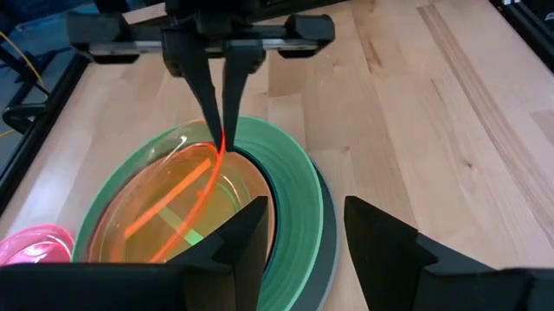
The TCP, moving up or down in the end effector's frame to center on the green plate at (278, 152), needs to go 42 millimeters down.
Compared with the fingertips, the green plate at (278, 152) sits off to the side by 12 millimeters to the left.
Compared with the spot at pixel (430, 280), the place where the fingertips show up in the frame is higher.
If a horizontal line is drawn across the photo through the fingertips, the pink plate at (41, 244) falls below it.
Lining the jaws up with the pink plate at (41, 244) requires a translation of 298 millimeters to the left and 157 millimeters down.
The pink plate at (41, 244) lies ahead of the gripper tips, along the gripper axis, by 181 millimeters.
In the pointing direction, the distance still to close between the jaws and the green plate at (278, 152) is 191 millimeters.
